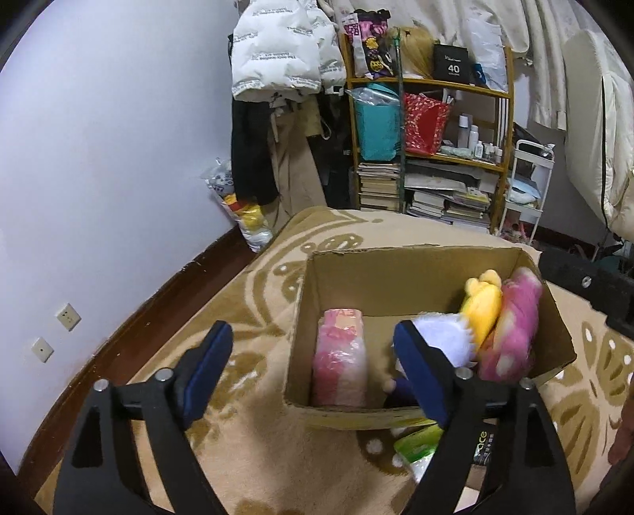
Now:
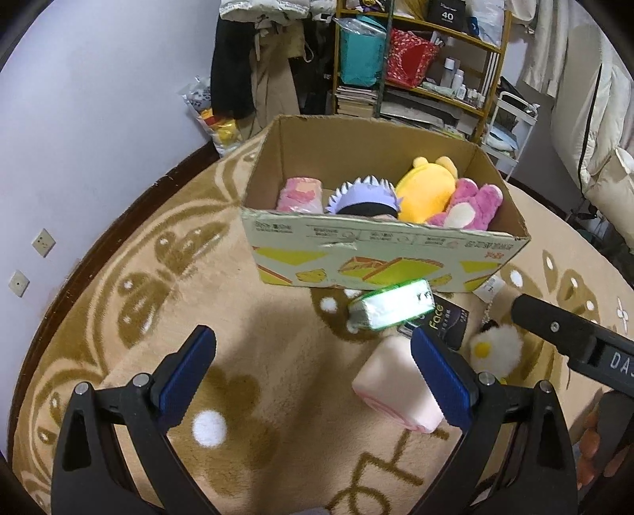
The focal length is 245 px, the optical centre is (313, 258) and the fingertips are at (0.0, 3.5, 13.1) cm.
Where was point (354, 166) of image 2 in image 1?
[395, 291]
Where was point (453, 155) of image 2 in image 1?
[497, 265]
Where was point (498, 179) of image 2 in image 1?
[544, 286]
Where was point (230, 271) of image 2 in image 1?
[271, 415]
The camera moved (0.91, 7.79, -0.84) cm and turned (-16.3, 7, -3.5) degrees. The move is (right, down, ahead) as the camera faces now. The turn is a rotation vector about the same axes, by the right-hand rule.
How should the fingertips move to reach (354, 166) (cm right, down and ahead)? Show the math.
Match in image 1: (395, 291)
Lens distortion: too large to triangulate
Estimated depth ≈ 27.3 cm
Right of the camera ≈ 4.8 cm
Down from the camera ≈ -10.9 cm
From the fingertips = (right, down, depth) − fingertips = (4.8, -10.9, 27.3) − (0.0, 3.5, 13.1) = (4.8, -14.4, 14.2) cm
If I closed now, would that point be between the fingertips? no
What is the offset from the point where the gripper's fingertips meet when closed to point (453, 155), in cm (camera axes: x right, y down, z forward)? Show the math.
Match in image 1: (497, 265)
Lens distortion: too large to triangulate
Estimated depth ≈ 23.7 cm
Right of the camera ≈ 16.6 cm
Down from the camera ≈ -12.2 cm
From the fingertips = (right, down, depth) − fingertips = (16.6, -12.2, 23.7) − (0.0, 3.5, 13.1) = (16.6, -15.7, 10.6) cm
If I closed now, would that point be between the fingertips? no
